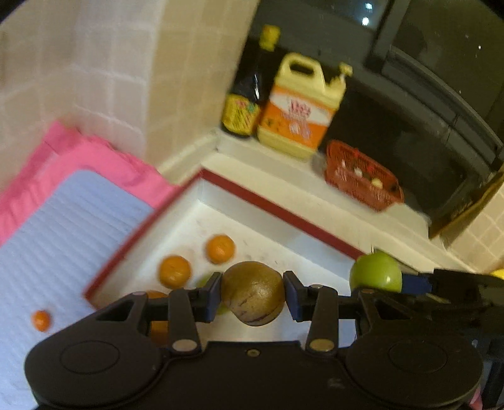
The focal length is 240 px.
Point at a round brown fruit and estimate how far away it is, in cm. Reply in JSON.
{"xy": [252, 292], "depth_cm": 12.8}
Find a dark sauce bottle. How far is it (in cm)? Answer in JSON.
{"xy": [248, 89], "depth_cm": 45.1}
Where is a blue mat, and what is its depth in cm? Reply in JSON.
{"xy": [62, 227], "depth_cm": 25.8}
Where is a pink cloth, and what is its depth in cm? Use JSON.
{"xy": [94, 157], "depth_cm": 30.1}
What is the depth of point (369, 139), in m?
0.505
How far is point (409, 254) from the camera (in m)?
0.504
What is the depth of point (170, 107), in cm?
31.5
